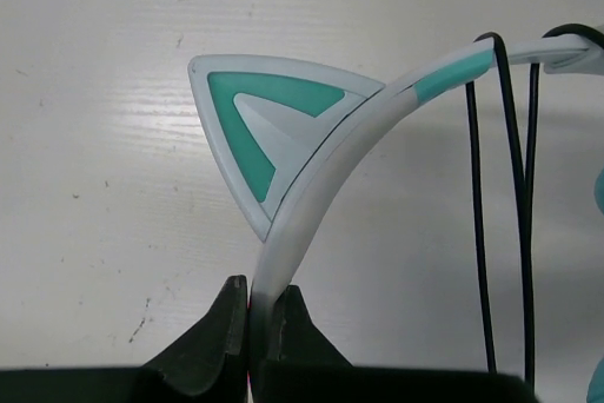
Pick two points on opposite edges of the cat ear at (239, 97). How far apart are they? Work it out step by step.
True span ≈ 4.0 cm
Opposite edges: (191, 60), (312, 154)
Span in pixels = √((312 − 191)² + (154 − 60)²) = 153 px
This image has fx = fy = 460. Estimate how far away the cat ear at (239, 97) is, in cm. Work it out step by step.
Depth = focal length × true span ÷ span in pixels = 460 × 4.0 ÷ 153 = 12.0 cm
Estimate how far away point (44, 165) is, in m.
0.332
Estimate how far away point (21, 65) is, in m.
0.319
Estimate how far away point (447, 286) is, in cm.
31.6
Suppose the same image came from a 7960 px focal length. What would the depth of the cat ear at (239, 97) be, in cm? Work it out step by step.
Depth = focal length × true span ÷ span in pixels = 7960 × 4.0 ÷ 153 = 208.1 cm
